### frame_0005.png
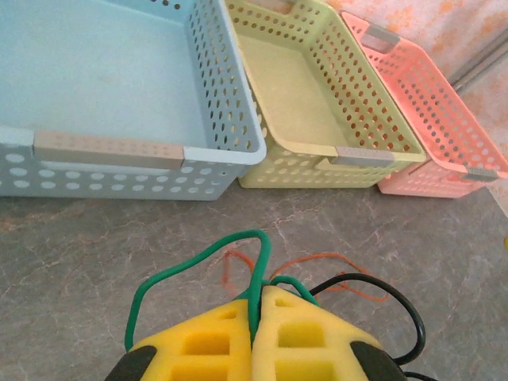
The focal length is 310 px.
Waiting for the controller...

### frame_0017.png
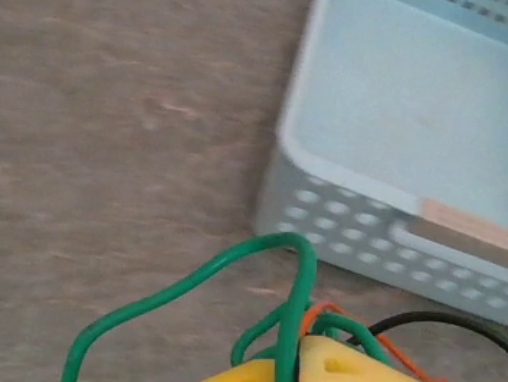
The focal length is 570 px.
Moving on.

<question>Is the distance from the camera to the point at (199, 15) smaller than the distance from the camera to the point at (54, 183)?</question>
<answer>No.</answer>
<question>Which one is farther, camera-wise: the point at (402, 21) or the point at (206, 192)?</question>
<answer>Probably the point at (402, 21).</answer>
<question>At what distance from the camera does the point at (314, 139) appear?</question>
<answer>I'd estimate 13.7 inches.</answer>
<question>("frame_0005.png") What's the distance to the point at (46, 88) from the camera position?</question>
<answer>It's roughly 10.6 inches from the lens.</answer>
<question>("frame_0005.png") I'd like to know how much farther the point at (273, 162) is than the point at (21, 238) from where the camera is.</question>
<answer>Just about 2.6 inches.</answer>
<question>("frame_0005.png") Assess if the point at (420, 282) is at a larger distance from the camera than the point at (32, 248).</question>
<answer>Yes.</answer>
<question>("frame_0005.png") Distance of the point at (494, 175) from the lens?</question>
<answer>15.8 inches.</answer>
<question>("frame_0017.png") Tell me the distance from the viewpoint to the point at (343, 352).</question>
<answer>That's 3.3 inches.</answer>
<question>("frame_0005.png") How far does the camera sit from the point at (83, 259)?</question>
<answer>Approximately 8.5 inches.</answer>
